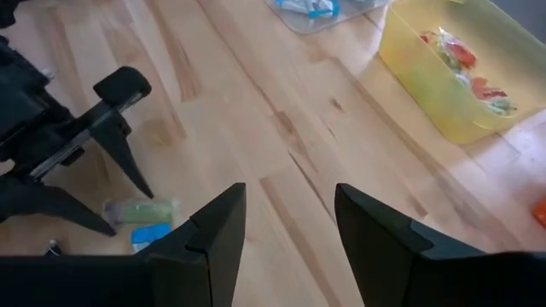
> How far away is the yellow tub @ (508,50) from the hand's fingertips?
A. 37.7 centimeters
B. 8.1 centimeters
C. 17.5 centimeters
A. 37.7 centimeters
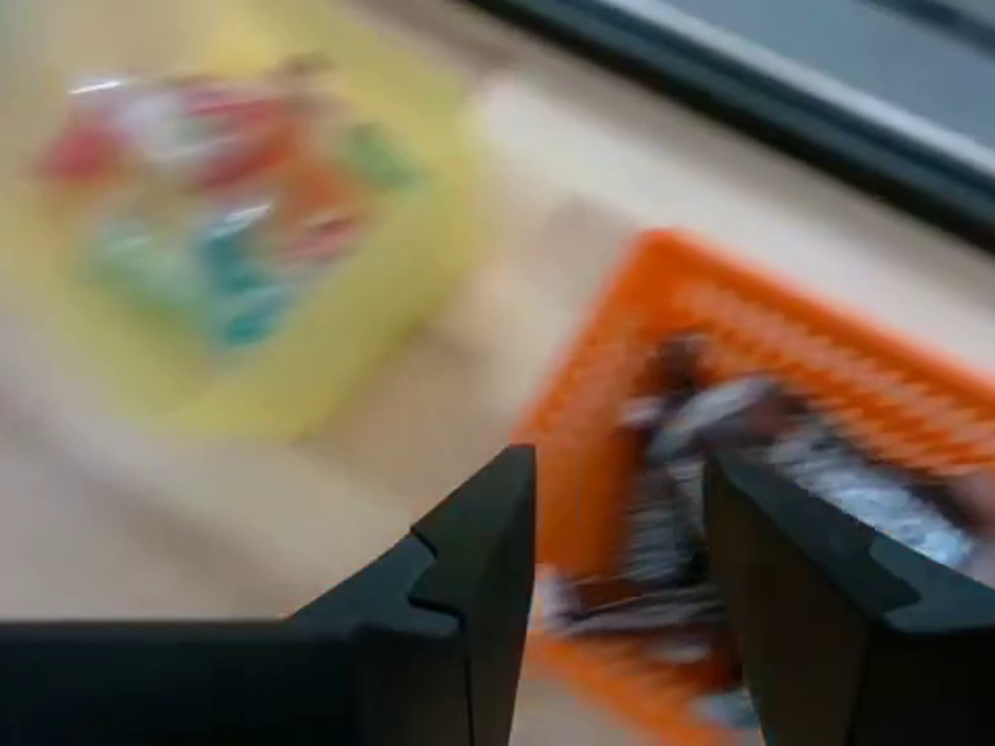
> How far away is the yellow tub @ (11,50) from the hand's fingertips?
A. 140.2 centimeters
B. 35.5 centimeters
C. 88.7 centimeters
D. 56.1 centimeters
B. 35.5 centimeters
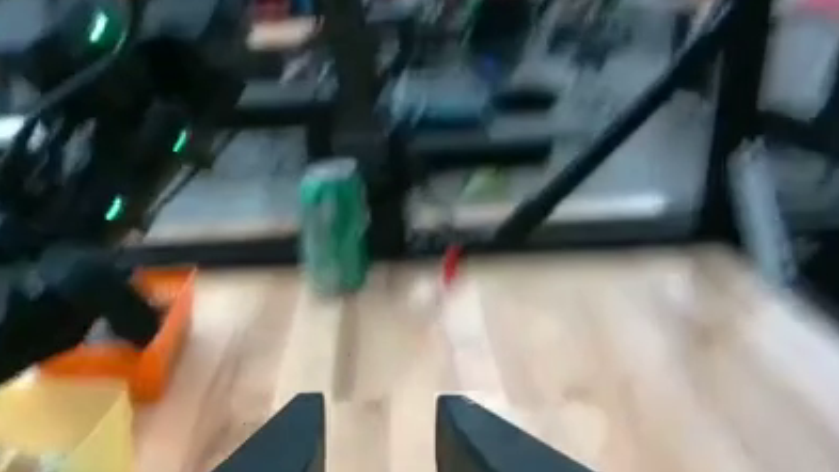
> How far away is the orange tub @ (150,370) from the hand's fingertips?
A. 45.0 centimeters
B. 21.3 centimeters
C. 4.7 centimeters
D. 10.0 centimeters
A. 45.0 centimeters
